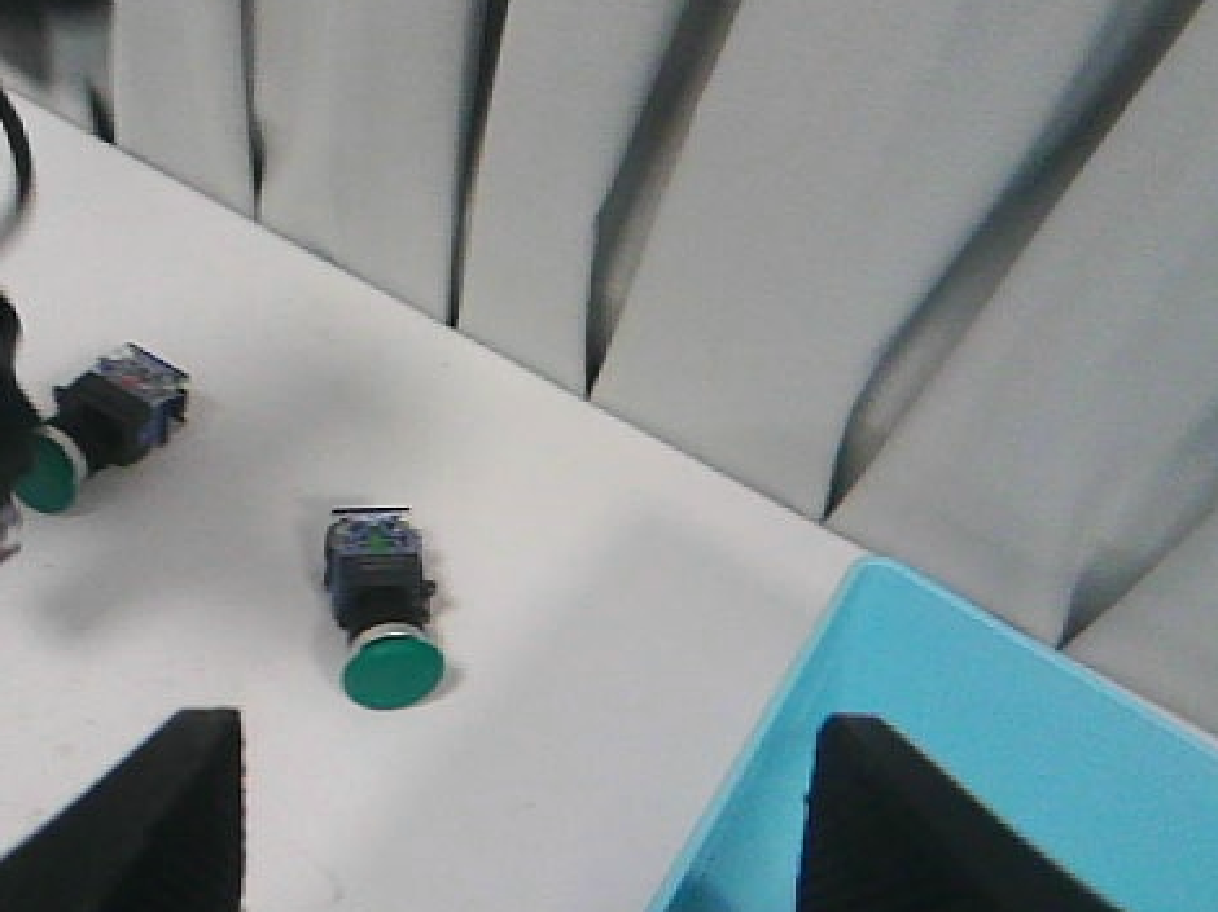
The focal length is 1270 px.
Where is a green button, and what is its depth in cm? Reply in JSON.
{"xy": [395, 669], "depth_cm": 46.9}
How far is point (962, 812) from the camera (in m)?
0.094
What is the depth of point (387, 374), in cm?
60.8
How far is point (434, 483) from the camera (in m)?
0.569
